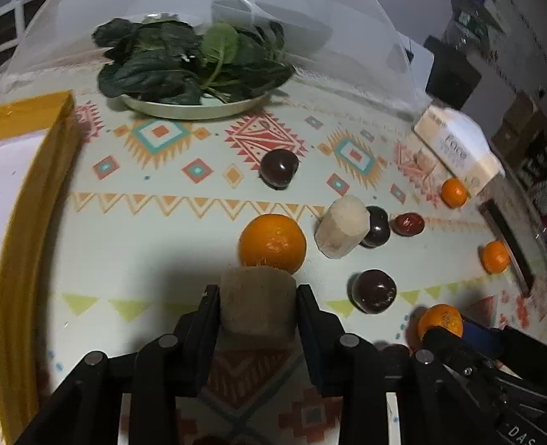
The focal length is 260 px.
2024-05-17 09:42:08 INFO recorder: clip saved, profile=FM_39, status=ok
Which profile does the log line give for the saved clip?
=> FM_39
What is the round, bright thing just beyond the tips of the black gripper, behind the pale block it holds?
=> It looks like a small orange citrus fruit, such as a mandarin.
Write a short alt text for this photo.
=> A black robot gripper holds a pale, chunky piece over a patterned tabletop scattered with small fruits, with a dish of greens at the back.
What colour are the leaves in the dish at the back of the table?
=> The leaves are dark green.
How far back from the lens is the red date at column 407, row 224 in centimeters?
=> 18.7cm
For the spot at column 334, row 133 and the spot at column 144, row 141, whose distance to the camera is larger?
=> the spot at column 334, row 133
